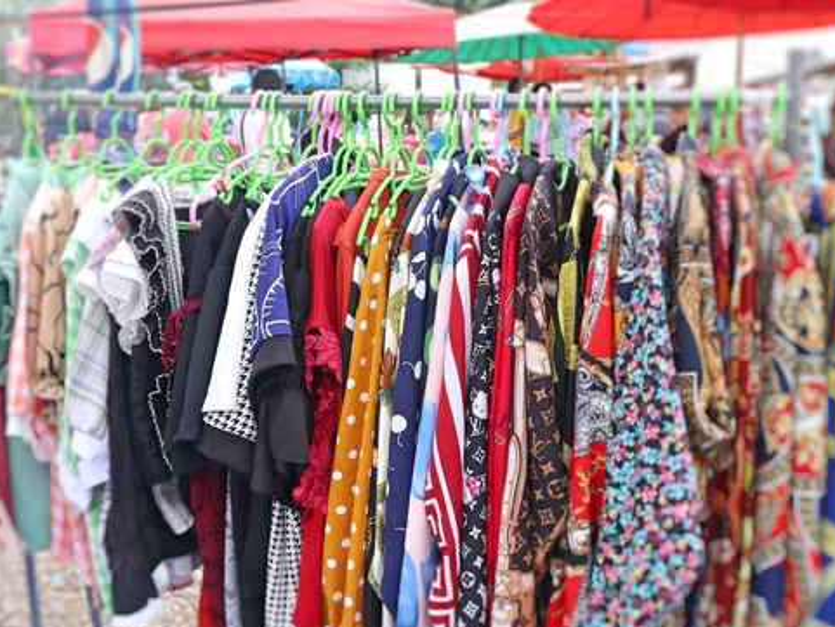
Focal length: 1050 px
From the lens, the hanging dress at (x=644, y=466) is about 5.2 feet away.
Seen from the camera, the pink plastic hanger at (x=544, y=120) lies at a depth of 6.1 feet.
